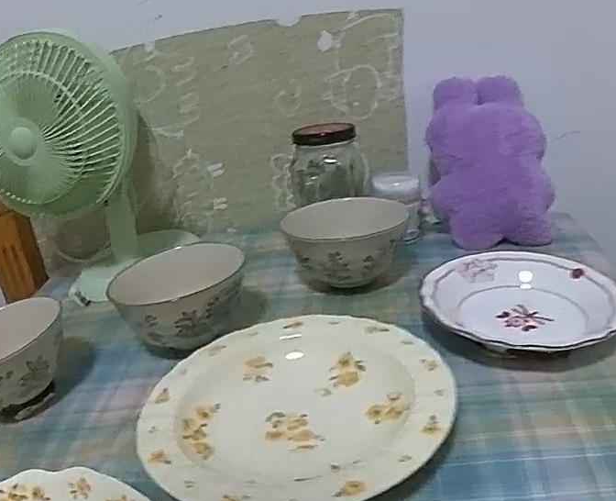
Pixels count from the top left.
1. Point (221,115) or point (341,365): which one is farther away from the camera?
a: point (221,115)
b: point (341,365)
a
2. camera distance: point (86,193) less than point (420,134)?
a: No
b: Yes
b
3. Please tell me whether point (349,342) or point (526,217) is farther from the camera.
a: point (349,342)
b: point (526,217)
b
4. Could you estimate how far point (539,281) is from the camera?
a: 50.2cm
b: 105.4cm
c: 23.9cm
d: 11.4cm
a
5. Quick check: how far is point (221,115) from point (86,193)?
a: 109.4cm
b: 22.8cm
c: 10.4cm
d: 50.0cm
b
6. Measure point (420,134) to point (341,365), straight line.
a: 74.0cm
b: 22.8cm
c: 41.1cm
c
